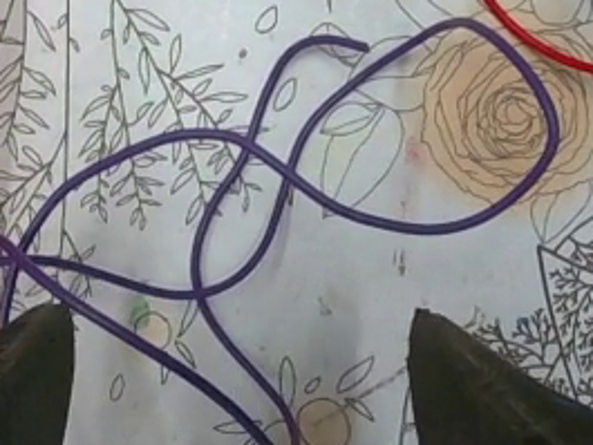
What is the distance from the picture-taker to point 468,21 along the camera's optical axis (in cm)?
18.1

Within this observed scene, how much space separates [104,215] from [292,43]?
53 millimetres

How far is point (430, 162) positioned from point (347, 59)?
1.08 inches

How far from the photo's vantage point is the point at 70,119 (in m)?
0.18

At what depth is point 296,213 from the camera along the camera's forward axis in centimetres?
18.4

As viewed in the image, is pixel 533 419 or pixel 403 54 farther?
pixel 403 54

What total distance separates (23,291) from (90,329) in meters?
0.02

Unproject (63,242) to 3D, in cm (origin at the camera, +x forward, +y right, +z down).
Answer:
(18.3, -4.9, 0.4)

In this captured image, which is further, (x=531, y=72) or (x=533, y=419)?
(x=531, y=72)

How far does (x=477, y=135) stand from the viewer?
18.4 centimetres

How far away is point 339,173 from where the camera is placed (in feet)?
0.60

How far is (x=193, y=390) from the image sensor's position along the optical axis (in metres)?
0.19

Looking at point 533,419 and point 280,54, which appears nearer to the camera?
point 533,419

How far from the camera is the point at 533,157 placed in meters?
0.18

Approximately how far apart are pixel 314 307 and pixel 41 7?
84mm

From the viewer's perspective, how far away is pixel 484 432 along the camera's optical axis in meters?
0.11

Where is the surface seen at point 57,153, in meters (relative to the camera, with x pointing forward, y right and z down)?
(0.181, -0.050, -0.014)

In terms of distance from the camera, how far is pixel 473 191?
0.608 feet

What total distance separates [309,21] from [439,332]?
0.08 m

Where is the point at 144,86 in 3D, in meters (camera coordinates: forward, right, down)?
(0.180, -0.031, -0.028)

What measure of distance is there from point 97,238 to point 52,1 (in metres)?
0.05
